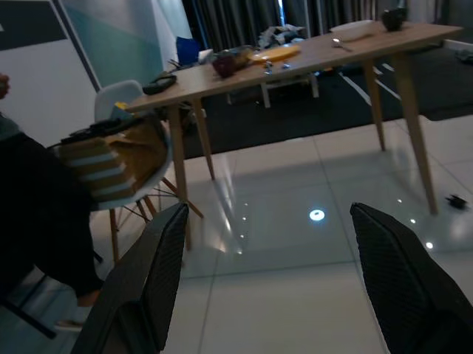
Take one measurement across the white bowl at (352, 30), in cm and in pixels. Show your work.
Actual size ≈ 14.6 cm
Opposite edges: (334, 36), (373, 25)
Apparent size = √((373 − 334)² + (36 − 25)²) = 41 px
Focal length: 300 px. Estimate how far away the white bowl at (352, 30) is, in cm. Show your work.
Distance = focal length × actual size / apparent size = 300 × 14.6 / 41 = 106.8 cm
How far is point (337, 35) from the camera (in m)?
1.15
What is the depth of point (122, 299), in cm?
6.6
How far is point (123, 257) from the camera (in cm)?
8.1
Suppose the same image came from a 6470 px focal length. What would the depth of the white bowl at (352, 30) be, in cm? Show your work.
Distance = focal length × actual size / apparent size = 6470 × 14.6 / 41 = 2304.0 cm
